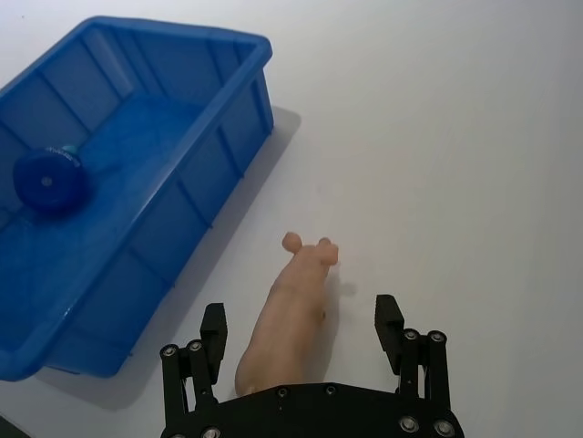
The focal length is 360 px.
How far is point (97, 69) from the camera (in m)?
0.312
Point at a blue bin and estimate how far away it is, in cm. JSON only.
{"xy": [228, 128], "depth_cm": 23.5}
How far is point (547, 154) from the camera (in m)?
0.249
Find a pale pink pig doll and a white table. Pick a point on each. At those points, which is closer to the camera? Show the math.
Pale pink pig doll: pixel (293, 297), depth ≈ 16.9 cm
White table: pixel (456, 136), depth ≈ 27.0 cm
Compare the depths: 16.9 < 27.0
Closer: pale pink pig doll
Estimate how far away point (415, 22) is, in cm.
35.1
